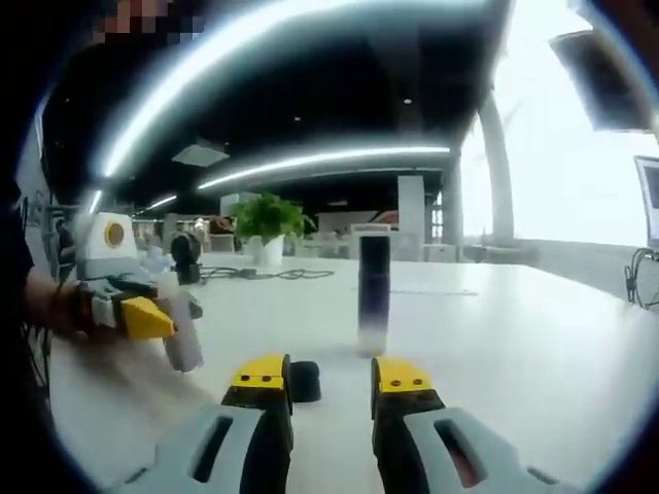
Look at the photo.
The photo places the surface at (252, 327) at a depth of 1 ft.
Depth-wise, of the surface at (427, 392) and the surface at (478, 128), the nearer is the surface at (427, 392).
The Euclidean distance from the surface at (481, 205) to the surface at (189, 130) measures 15 ft.
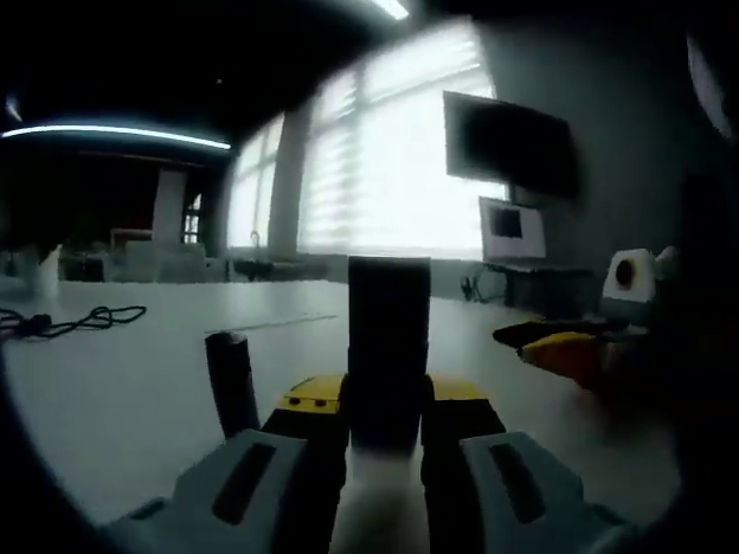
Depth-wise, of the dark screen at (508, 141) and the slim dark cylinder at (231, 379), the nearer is the slim dark cylinder.
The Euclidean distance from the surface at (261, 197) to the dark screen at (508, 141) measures 9 ft.
